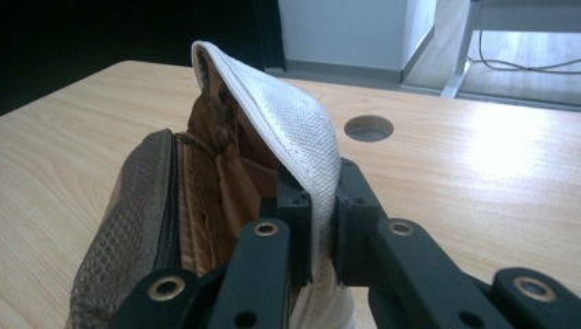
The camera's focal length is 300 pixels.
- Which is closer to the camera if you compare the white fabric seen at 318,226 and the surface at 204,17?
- the white fabric seen at 318,226
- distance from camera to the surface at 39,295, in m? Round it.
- 0.21 meters
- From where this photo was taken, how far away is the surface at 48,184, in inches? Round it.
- 12 inches
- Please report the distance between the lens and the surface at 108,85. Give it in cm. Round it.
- 52 centimeters
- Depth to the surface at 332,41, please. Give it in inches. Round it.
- 65 inches
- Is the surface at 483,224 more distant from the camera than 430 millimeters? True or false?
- false
